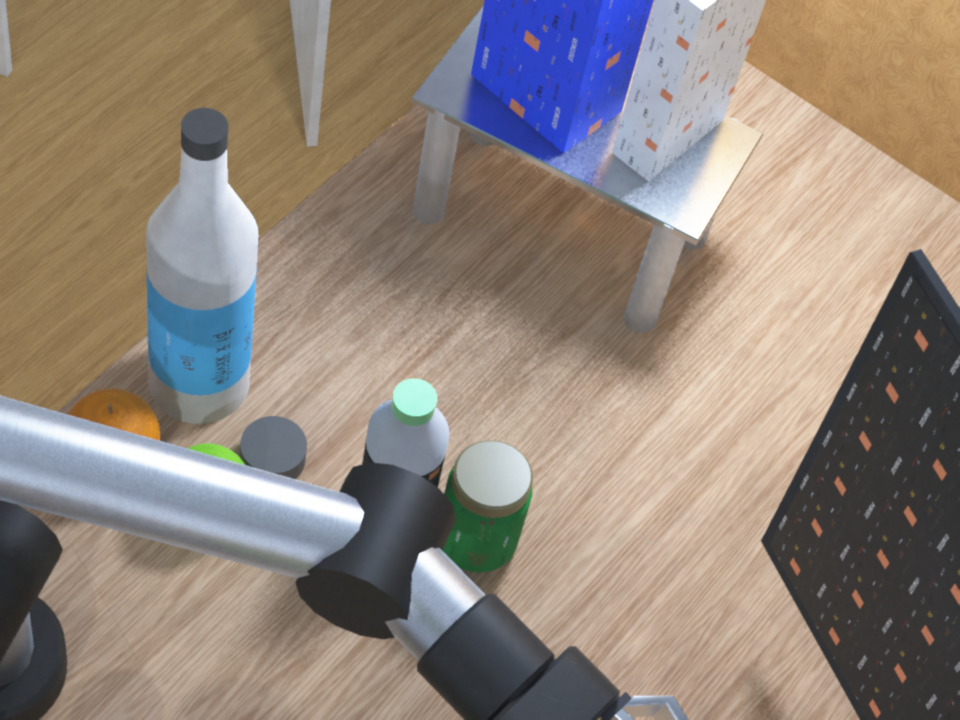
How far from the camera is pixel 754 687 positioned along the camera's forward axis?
56.65 inches

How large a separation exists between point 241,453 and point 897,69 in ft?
2.096

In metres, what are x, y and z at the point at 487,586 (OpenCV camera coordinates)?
(0.005, 0.165, 1.456)

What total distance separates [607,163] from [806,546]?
0.342 metres

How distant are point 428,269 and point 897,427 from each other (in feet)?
1.699

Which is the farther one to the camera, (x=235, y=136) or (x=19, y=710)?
(x=235, y=136)

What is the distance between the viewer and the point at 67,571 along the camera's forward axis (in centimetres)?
142.0

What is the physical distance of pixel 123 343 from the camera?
100.17 inches

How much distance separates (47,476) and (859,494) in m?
0.499

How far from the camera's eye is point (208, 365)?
56.51 inches

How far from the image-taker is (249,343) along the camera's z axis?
1458 mm

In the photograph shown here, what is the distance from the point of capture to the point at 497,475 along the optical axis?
1.396m

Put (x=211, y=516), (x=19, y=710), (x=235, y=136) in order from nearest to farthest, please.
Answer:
(x=211, y=516) → (x=19, y=710) → (x=235, y=136)

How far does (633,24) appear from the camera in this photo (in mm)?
1440

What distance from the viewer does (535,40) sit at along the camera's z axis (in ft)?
4.772

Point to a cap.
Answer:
(274, 446)

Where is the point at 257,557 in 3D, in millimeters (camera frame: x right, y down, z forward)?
(-137, 122, 1234)

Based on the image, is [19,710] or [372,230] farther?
[372,230]
